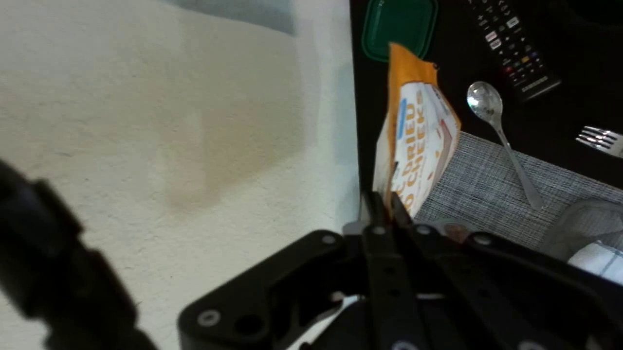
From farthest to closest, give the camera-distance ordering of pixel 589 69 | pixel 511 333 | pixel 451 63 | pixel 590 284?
pixel 451 63 > pixel 589 69 > pixel 590 284 > pixel 511 333

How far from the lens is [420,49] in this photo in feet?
1.486

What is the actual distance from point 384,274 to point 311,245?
29 millimetres

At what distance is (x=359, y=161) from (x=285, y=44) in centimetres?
19.8

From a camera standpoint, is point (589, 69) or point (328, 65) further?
point (328, 65)

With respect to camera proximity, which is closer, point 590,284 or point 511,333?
point 511,333

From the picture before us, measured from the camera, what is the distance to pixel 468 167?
457mm

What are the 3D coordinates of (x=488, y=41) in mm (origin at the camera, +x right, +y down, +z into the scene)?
(202, -157, 415)

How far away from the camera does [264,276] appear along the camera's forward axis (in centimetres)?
10.1

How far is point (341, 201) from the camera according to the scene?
0.508 metres

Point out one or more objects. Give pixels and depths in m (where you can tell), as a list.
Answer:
- packet (421, 136)
- remote (516, 48): 0.404 m

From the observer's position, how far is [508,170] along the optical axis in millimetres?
437

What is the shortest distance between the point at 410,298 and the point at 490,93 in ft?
1.343

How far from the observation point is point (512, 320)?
76 millimetres

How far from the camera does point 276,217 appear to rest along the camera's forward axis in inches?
16.47

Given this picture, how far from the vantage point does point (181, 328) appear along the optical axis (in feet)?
0.264

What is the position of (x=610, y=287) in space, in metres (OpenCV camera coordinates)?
(0.081, 0.030, 0.098)

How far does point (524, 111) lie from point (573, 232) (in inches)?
6.00
